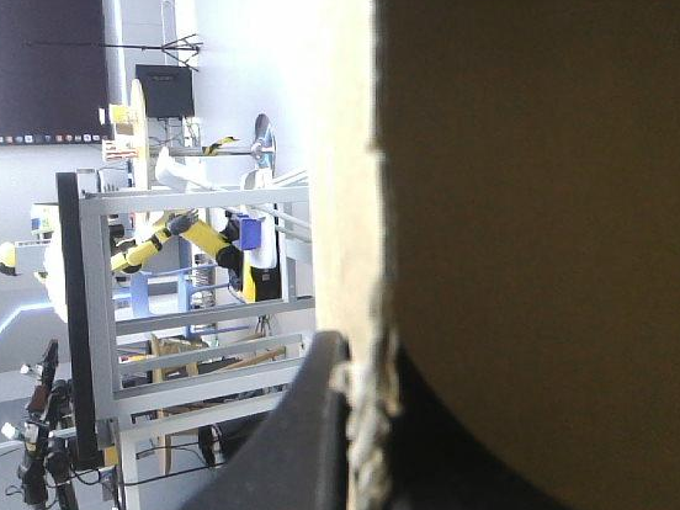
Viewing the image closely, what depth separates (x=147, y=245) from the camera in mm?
3394

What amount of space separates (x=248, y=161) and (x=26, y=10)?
2177 millimetres

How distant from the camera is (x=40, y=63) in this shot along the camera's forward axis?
174.43 inches

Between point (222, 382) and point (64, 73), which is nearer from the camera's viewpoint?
point (222, 382)

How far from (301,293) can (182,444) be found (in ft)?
3.387

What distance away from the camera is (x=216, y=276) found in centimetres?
405.9

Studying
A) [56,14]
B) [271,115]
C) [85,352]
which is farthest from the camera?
[56,14]

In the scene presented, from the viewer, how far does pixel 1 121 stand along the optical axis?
14.427 ft

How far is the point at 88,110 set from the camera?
15.038 feet

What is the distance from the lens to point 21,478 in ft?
6.115

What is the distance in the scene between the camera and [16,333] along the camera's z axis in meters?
4.585

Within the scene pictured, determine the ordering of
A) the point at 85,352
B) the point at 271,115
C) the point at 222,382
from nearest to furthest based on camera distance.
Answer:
1. the point at 85,352
2. the point at 222,382
3. the point at 271,115

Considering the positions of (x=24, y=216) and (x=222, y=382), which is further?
(x=24, y=216)

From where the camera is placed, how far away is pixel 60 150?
14.976ft

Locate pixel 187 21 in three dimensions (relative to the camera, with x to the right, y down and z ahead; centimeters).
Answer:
(-119.8, -184.3, 473.8)

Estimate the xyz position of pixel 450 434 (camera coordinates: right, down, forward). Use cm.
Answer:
(1.4, 2.3, 8.1)

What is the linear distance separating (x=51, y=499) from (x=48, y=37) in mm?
3635

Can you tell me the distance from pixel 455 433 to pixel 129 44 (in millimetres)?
5098

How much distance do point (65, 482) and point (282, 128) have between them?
1.909 m

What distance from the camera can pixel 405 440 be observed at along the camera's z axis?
80 mm

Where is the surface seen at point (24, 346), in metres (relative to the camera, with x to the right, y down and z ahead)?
(-2.312, 0.666, 4.608)

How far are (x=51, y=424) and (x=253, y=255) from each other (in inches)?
50.88

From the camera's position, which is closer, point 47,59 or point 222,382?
point 222,382
